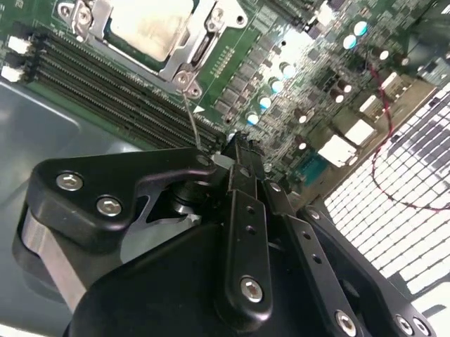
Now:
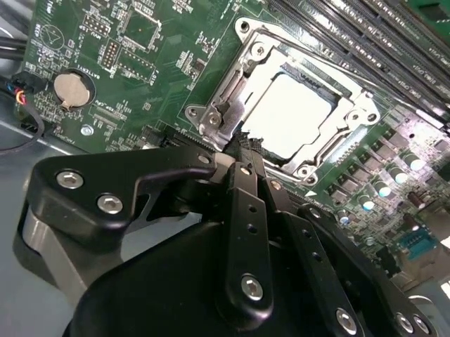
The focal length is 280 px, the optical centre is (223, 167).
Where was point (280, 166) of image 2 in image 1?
[157, 72]
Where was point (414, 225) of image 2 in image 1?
[301, 143]
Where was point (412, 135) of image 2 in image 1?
[284, 43]
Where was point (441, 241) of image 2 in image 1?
[319, 151]
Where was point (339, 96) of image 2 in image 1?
out of view
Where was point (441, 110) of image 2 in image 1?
[302, 11]
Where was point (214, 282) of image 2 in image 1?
on the gripper
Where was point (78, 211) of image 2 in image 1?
on the gripper
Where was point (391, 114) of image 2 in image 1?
[259, 18]
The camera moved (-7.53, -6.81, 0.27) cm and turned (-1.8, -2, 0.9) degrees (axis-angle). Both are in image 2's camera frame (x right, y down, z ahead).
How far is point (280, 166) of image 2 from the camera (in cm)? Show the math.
In image 1: (157, 72)
Lens distortion: small
Without the rotation = (157, 72) rotated by (1.8, 2, -0.9) degrees = (165, 64)
Shift in x = 165 − 280 = -115 px
Pixels from centre = 165 − 223 = -58 px
Depth = (focal length × move right − pixels from centre × move ahead) / shift = (280 × (-7.53) − (-58) × 0.27) / (-115) = (-2108.4 − (-15.66)) / (-115) = -2092.74 / (-115) = 18.2 cm
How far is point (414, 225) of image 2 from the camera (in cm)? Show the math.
In image 1: (301, 143)
Lens distortion: small
Without the rotation = (301, 143) rotated by (1.8, 2, -0.9) degrees = (311, 132)
Shift in x = 311 − 414 = -103 px
Pixels from centre = 311 − 223 = 88 px
Depth = (focal length × move right − pixels from centre × move ahead) / shift = (280 × (-7.53) − 88 × 0.27) / (-103) = (-2108.4 − 23.76) / (-103) = -2132.16 / (-103) = 20.7 cm
